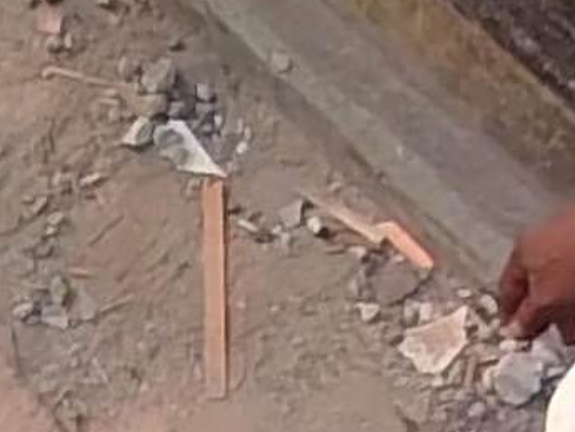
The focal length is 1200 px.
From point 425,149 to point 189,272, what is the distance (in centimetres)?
34.4

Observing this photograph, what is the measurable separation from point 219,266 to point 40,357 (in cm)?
26.5

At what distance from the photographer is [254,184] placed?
163.1 cm

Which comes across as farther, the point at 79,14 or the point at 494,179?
the point at 79,14

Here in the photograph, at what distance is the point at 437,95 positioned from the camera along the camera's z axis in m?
1.500

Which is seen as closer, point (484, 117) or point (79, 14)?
point (484, 117)

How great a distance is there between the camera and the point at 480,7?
1.329m

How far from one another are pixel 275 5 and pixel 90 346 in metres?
0.506

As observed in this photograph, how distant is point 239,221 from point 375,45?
0.963 feet

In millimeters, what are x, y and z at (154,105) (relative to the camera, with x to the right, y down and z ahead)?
(-186, -154, 1670)

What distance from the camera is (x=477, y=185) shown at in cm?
151.6

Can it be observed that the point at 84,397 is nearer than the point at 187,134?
Yes

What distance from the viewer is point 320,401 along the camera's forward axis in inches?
59.27

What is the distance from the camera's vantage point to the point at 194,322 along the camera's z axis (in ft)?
5.095

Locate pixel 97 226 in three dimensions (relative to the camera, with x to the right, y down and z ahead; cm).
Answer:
(-25.5, 1.3, 159.4)

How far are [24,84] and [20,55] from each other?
0.159ft

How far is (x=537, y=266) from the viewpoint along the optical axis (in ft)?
2.529

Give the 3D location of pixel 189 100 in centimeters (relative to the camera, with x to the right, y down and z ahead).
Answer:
(-13.8, -16.1, 168.2)

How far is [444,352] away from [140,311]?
0.392 meters

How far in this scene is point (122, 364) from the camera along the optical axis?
5.002ft

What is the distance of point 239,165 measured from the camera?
1.641 m
